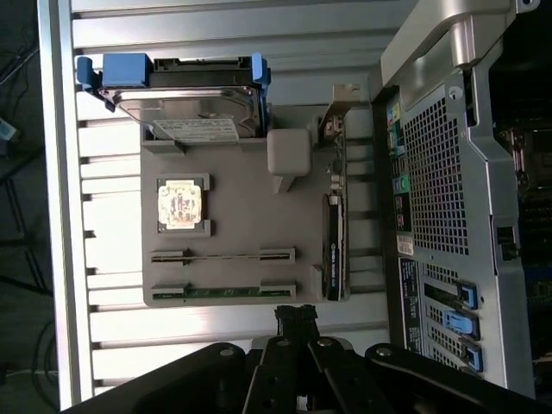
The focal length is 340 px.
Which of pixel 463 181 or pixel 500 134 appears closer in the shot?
pixel 463 181

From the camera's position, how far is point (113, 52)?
1.202 ft

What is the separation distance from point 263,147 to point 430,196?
0.162 meters

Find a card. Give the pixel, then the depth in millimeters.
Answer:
(335, 246), 283 millimeters

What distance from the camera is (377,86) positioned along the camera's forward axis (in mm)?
330

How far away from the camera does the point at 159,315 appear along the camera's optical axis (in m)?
0.360

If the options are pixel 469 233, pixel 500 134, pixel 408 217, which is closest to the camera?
pixel 469 233

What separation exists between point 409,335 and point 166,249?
0.869 ft

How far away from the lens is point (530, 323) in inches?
13.60

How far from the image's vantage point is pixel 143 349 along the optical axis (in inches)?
14.16

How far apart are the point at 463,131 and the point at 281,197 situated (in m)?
0.183

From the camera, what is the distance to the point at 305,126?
355 millimetres

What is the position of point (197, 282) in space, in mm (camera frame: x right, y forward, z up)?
(-81, 353, -74)

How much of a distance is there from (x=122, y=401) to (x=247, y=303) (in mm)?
284

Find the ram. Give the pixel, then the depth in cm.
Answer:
(223, 292), 33.9 cm

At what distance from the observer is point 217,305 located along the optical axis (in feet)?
1.165

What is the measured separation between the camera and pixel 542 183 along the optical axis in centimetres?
34.5

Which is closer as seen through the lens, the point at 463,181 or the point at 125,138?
the point at 463,181

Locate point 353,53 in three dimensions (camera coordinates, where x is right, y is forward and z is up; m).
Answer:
(0.085, 0.368, 0.173)
